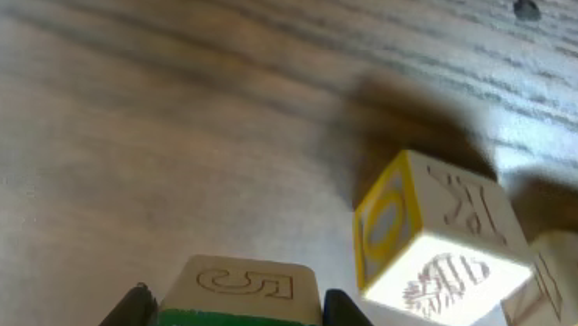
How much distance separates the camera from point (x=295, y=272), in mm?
99

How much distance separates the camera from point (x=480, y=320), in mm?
191

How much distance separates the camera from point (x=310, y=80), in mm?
126

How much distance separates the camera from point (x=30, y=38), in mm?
119

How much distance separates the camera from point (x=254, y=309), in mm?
81

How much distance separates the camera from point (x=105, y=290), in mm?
191

